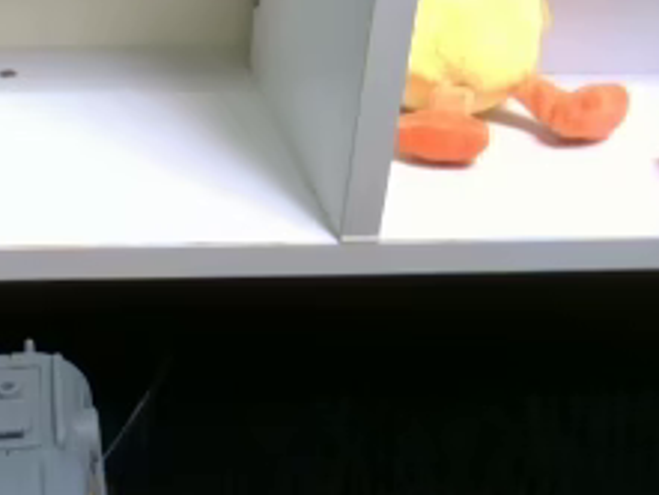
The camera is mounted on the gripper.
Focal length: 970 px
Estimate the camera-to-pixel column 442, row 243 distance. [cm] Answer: 31.5 centimeters
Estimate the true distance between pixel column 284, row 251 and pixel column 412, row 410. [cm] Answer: 12.0 centimeters
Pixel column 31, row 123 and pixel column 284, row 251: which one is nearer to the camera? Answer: pixel column 284, row 251
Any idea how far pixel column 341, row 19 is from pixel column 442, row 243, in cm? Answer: 7.6 centimeters
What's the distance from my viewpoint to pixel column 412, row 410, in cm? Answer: 39.5 centimeters
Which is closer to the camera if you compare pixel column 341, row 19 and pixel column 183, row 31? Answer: pixel column 341, row 19
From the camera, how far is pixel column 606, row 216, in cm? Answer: 34.2 centimeters
